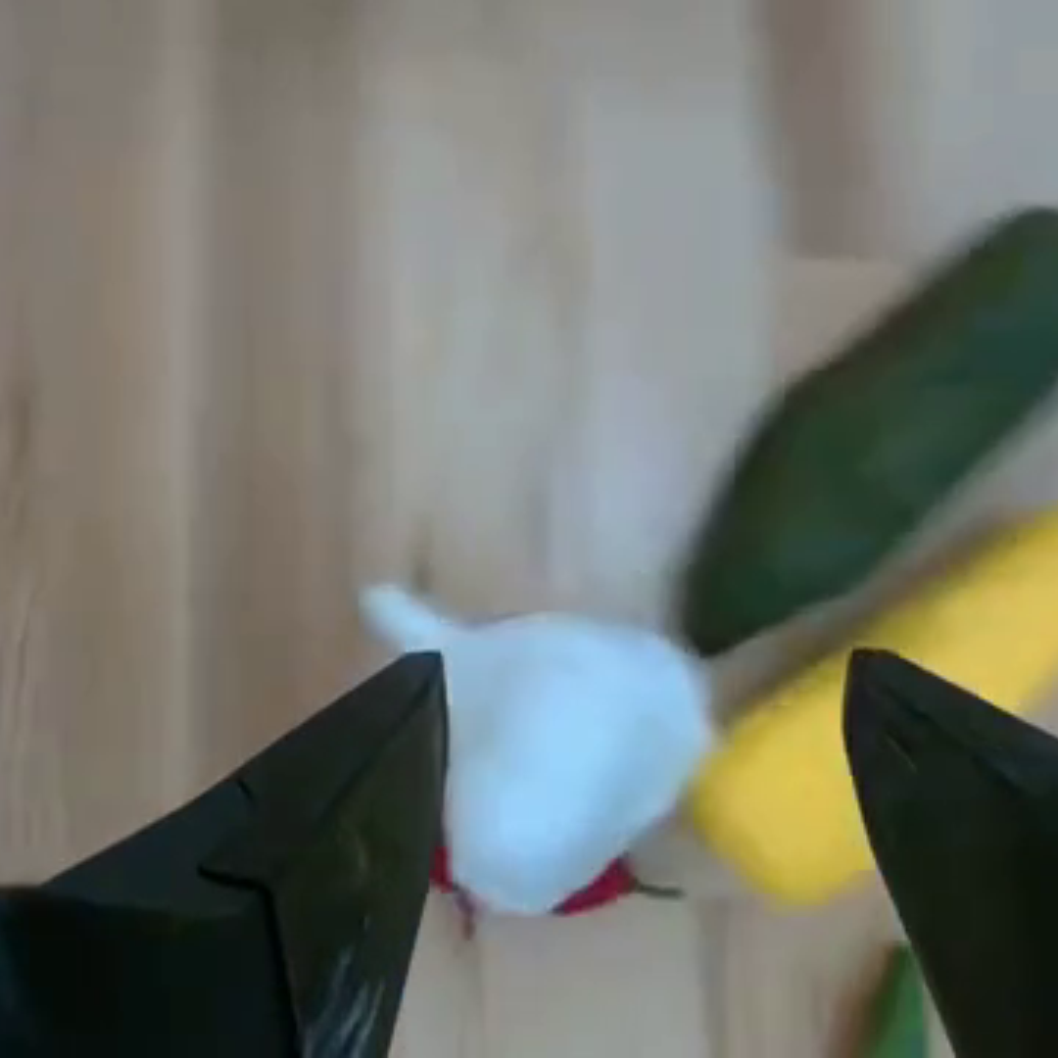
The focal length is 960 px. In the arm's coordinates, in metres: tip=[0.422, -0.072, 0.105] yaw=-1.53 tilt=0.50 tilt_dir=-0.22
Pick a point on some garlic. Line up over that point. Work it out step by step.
Garlic: at (562, 747)
Going straight down, the gripper lands at: (573, 683)
Gap right in the picture ≈ -0.002 m
Gap up in the picture ≈ -0.011 m
Picture right, in the arm's axes = (cos(yaw), sin(yaw)) = (cos(-1.53), sin(-1.53)) = (0.041, -0.999)
Picture up, in the arm's axes = (-sin(yaw), cos(yaw)) = (0.999, 0.041)
Move = gap right * picture right + gap up * picture up = -0.002 * (0.041, -0.999) + (-0.011) * (0.999, 0.041) = (-0.011, 0.002) m
Target = tip + move = (0.422, -0.072) + (-0.011, 0.002) = (0.411, -0.070) m
Distance to move = sqrt((-0.011)^2 + 0.002^2) = 0.011 m
Lined up before moving (within 0.02 m)? 0.011 < 0.02, so yes
